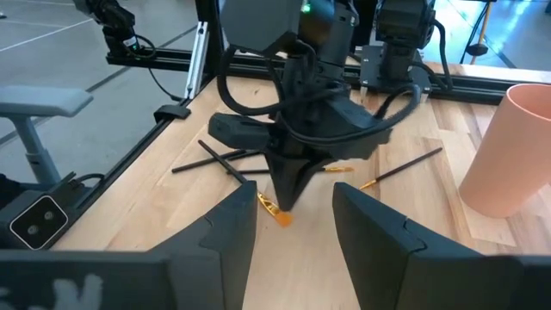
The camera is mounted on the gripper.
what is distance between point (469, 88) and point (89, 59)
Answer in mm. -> 3351 mm
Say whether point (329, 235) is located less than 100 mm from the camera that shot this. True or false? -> false
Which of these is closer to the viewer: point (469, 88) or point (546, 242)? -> point (546, 242)
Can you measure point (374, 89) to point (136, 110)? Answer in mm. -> 1984 mm
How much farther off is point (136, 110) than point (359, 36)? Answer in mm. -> 1277 mm
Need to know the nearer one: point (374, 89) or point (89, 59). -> point (374, 89)
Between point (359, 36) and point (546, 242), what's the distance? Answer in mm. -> 673 mm
